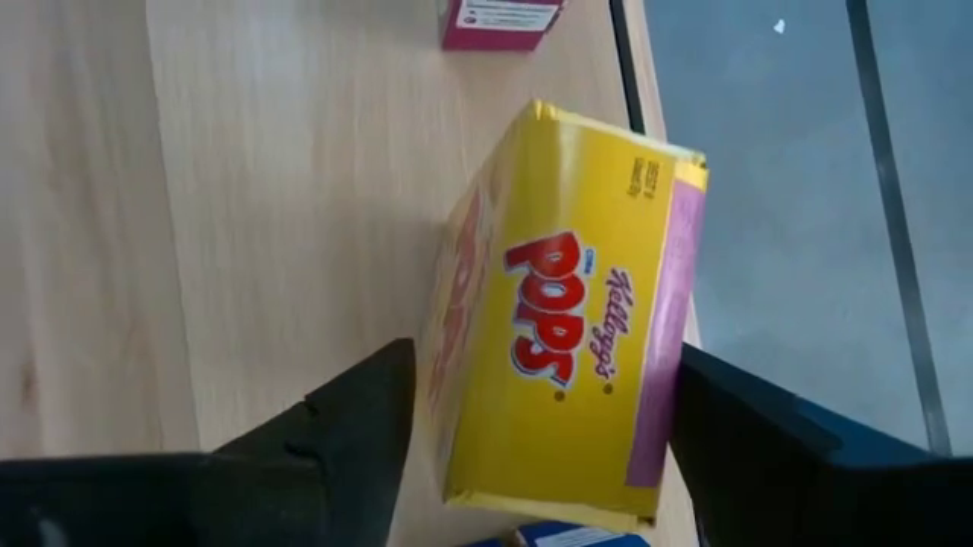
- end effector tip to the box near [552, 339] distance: 3.0 cm
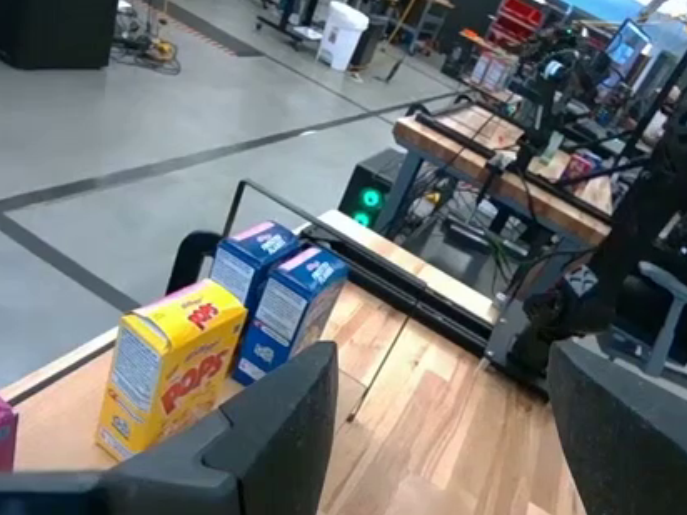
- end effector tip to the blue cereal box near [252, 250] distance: 35.6 cm
